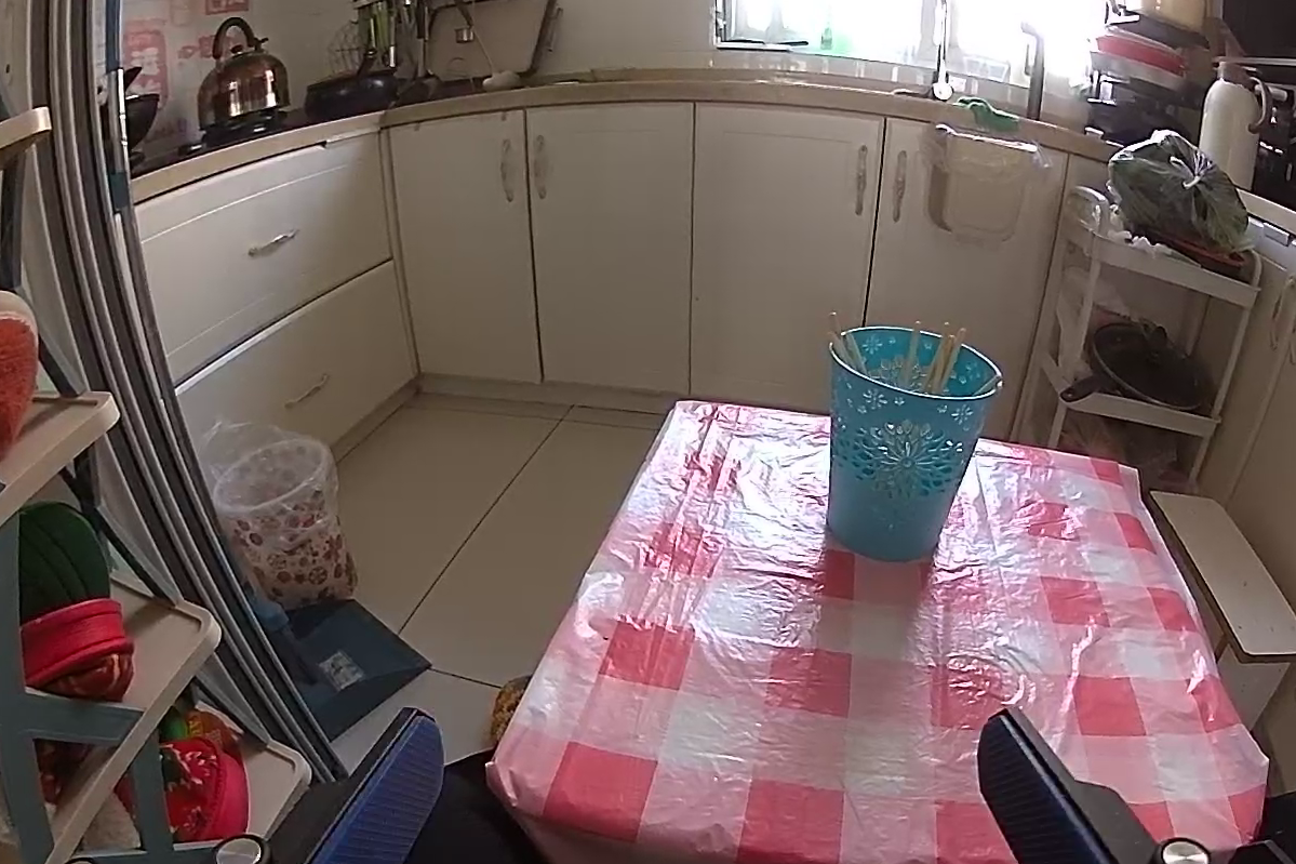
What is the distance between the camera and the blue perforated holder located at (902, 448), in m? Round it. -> About 0.46 meters.
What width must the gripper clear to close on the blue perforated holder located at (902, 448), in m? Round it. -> About 0.11 meters.
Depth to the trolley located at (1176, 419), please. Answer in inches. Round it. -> About 40 inches.
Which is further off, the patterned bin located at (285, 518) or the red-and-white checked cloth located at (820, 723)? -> The patterned bin.
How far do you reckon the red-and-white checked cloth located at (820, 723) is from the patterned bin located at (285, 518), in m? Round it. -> About 0.89 meters.
